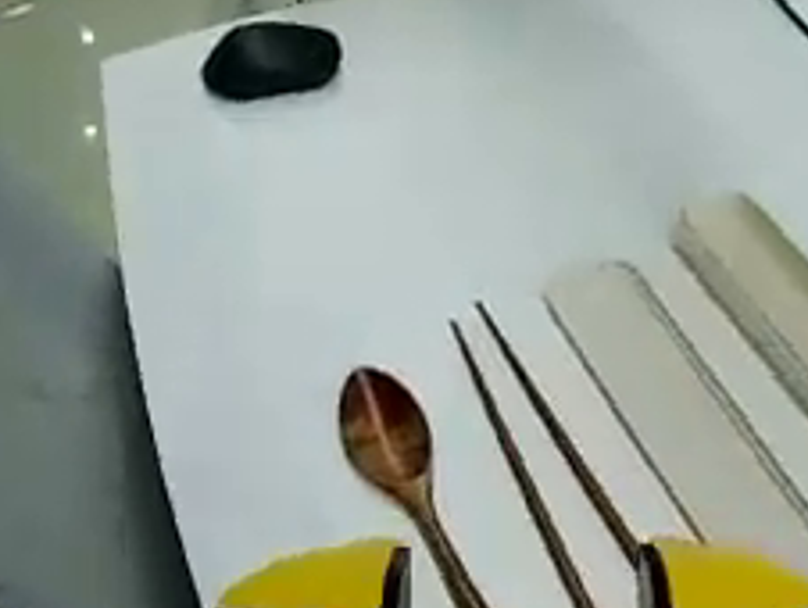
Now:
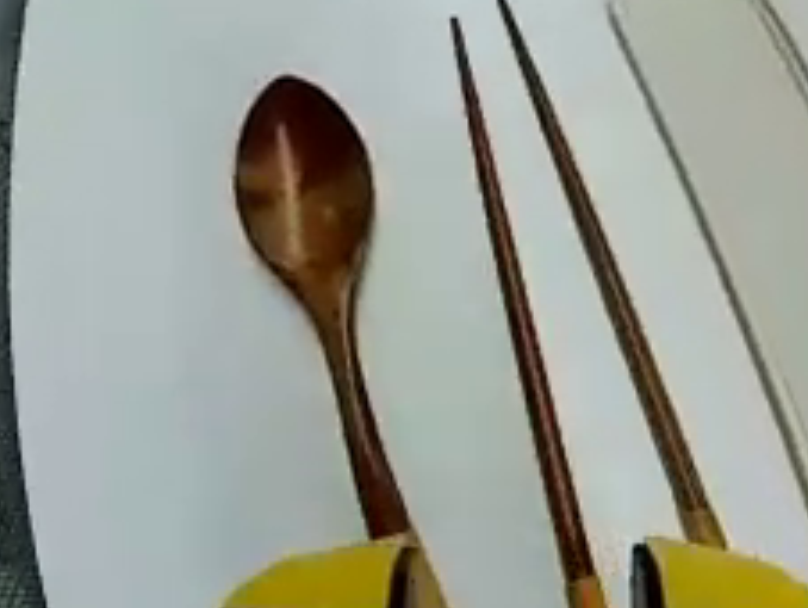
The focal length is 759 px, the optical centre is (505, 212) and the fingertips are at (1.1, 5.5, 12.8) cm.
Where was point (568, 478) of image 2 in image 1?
[575, 572]
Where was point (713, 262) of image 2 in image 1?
[635, 447]
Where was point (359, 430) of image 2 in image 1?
[450, 566]
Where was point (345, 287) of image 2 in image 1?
[424, 487]
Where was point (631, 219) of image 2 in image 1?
[581, 427]
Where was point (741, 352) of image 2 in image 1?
[662, 495]
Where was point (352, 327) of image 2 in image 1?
[433, 510]
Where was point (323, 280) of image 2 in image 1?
[411, 485]
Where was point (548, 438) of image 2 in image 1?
[559, 553]
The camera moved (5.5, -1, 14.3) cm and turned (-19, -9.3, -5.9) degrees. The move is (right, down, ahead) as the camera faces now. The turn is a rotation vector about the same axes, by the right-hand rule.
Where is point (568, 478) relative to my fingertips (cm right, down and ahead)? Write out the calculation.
Match in image 1: (575, 572)
Lens distortion: too large to triangulate
Depth by eye ≈ 18.5 cm
Right of the camera ≈ 1.6 cm
Down from the camera ≈ 6.8 cm
From the fingertips = (right, down, depth) - fingertips = (1.6, 6.8, 18.5) - (1.1, 5.5, 12.8) = (0.5, 1.3, 5.7) cm
Between the fingers? no
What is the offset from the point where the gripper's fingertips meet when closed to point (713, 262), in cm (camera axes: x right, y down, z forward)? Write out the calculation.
Match in image 1: (635, 447)
Lens distortion: too large to triangulate
Depth by eye ≈ 21.1 cm
Right of the camera ≈ 6.0 cm
Down from the camera ≈ 1.5 cm
From the fingertips = (right, down, depth) - fingertips = (6.0, 1.5, 21.1) - (1.1, 5.5, 12.8) = (4.9, -4.0, 8.3) cm
Between the fingers? no
